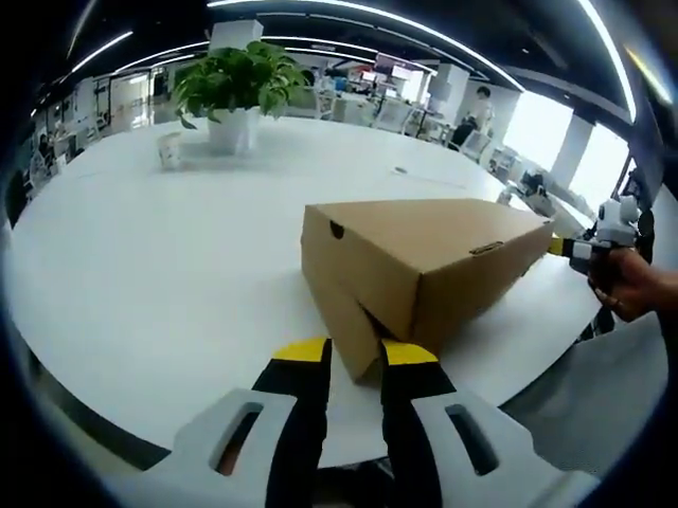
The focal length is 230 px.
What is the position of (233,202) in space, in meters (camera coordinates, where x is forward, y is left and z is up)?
(0.343, 0.195, 0.073)

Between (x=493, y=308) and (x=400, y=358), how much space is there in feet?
0.902

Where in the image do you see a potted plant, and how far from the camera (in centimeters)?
(232,79), 34.2 centimeters

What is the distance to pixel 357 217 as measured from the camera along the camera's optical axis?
16.1cm

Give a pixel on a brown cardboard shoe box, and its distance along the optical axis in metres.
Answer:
(425, 265), 0.095 metres

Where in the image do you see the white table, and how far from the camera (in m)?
(159, 265), 0.214 m

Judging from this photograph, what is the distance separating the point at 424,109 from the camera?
10.614 feet

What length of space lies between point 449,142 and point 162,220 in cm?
348.7

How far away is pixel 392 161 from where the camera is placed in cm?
66.3

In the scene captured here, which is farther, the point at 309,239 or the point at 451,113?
the point at 451,113

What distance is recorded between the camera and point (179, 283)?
0.677 feet

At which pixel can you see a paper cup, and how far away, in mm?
(166, 151), 360 mm

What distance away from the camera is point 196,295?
7.99 inches

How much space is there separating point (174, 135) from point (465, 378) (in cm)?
70.2

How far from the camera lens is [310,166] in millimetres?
503

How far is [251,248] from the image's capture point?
10.88 inches

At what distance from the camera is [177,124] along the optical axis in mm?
711

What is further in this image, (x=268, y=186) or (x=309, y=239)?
(x=268, y=186)

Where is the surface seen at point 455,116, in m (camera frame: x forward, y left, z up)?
(4.870, -2.885, 3.485)

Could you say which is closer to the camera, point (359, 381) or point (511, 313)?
point (359, 381)

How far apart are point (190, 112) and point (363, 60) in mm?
6745
